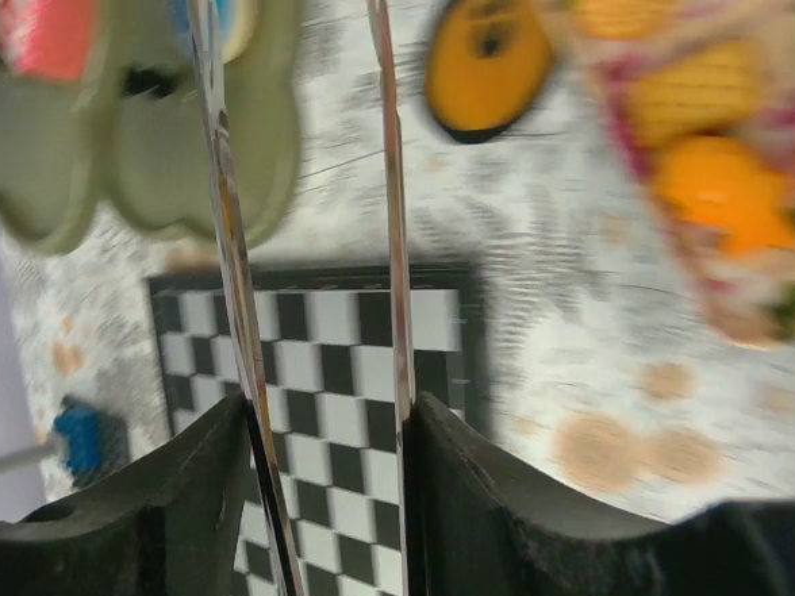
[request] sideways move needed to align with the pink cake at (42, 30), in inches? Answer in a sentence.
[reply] To line the gripper up with the pink cake at (42, 30), it needs to move 5.8 in left.
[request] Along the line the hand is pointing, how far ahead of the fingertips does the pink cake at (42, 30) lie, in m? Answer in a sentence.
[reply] The approach depth from the fingertips to the pink cake at (42, 30) is about 0.226 m.
